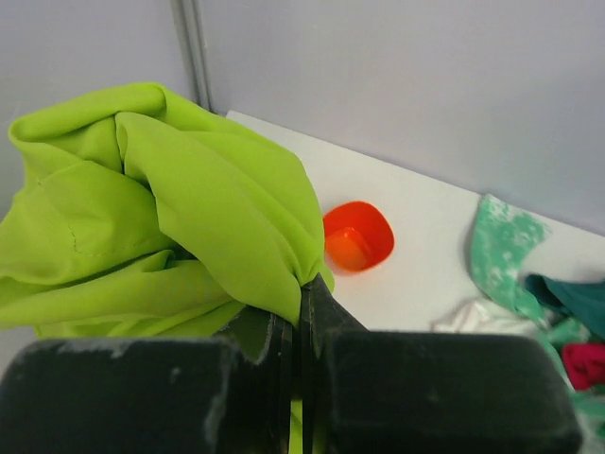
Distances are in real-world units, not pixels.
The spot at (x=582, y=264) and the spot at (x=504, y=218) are 16.9 cm apart.
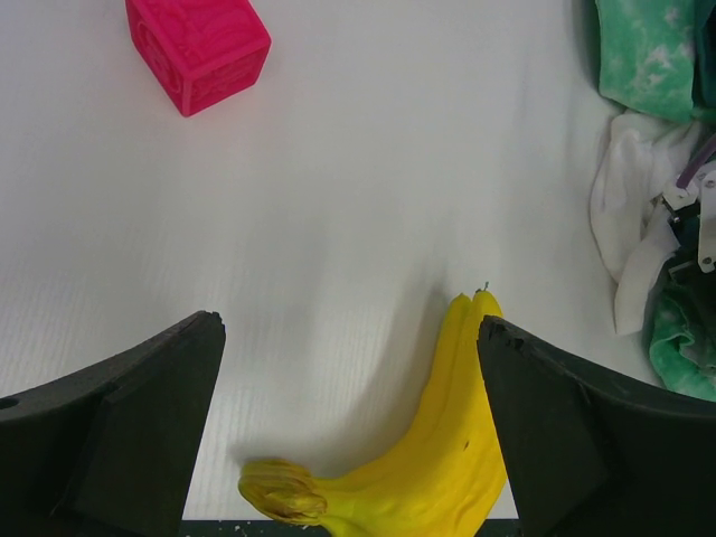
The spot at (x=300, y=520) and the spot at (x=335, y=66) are 27.7 cm apart.
